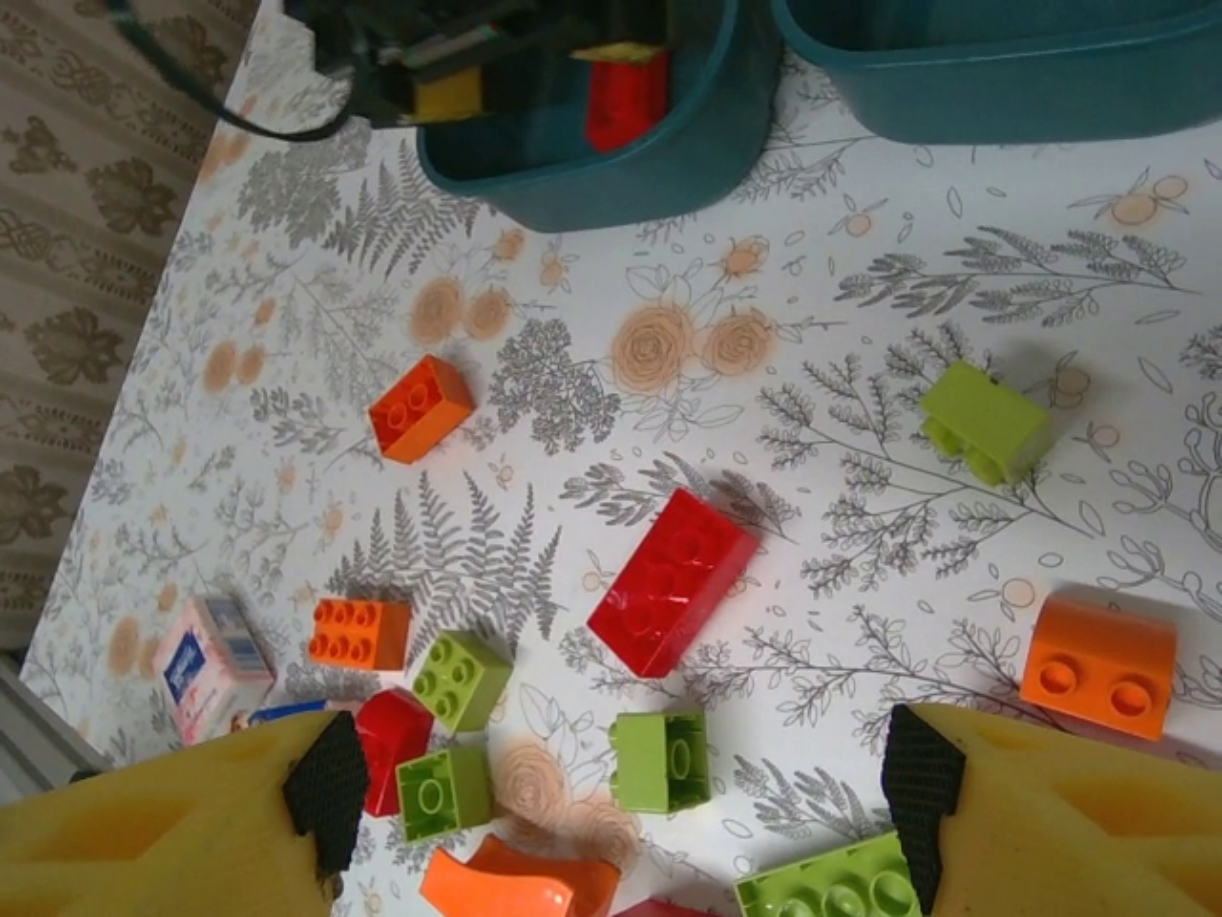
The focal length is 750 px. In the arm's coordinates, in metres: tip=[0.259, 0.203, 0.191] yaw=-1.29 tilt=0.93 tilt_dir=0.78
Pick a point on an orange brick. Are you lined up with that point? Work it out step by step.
Orange brick: pixel (1100, 663)
Spot straight below the gripper: (925, 726)
Error right in the image ≈ 0.051 m
Error up in the image ≈ 0.014 m
Image right, in the arm's axes = (cos(yaw), sin(yaw)) = (cos(-1.29), sin(-1.29)) = (0.277, -0.961)
Image up, in the arm's axes = (-sin(yaw), cos(yaw)) = (0.961, 0.277)
Move = error right × image right + error up × image up = 0.051 × (0.277, -0.961) + 0.014 × (0.961, 0.277) = (0.028, -0.045) m
Goal = tip + move = (0.259, 0.203) + (0.028, -0.045) = (0.287, 0.158) m
Length of the move = √(0.028² + (-0.045)²) = 0.053 m
Lined up (within 0.02 m)? 0.053 ≥ 0.02, so no
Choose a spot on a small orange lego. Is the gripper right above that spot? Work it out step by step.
Small orange lego: pixel (426, 402)
Spot straight below the gripper: (925, 726)
Error right in the image ≈ -0.205 m
Error up in the image ≈ 0.154 m
Image right, in the arm's axes = (cos(yaw), sin(yaw)) = (cos(-1.29), sin(-1.29)) = (0.277, -0.961)
Image up, in the arm's axes = (-sin(yaw), cos(yaw)) = (0.961, 0.277)
Move = error right × image right + error up × image up = -0.205 × (0.277, -0.961) + 0.154 × (0.961, 0.277) = (0.091, 0.240) m
Goal = tip + move = (0.259, 0.203) + (0.091, 0.240) = (0.350, 0.443) m
Length of the move = √(0.091² + 0.240²) = 0.257 m
Lined up (within 0.02 m)? 0.257 ≥ 0.02, so no
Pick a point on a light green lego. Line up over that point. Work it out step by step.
Light green lego: pixel (986, 421)
Spot straight below the gripper: (925, 726)
Error right in the image ≈ 0.037 m
Error up in the image ≈ 0.084 m
Image right, in the arm's axes = (cos(yaw), sin(yaw)) = (cos(-1.29), sin(-1.29)) = (0.277, -0.961)
Image up, in the arm's axes = (-sin(yaw), cos(yaw)) = (0.961, 0.277)
Move = error right × image right + error up × image up = 0.037 × (0.277, -0.961) + 0.084 × (0.961, 0.277) = (0.091, -0.012) m
Goal = tip + move = (0.259, 0.203) + (0.091, -0.012) = (0.350, 0.191) m
Length of the move = √(0.091² + (-0.012)²) = 0.092 m
Already lined up (within 0.02 m)? 0.092 ≥ 0.02, so no
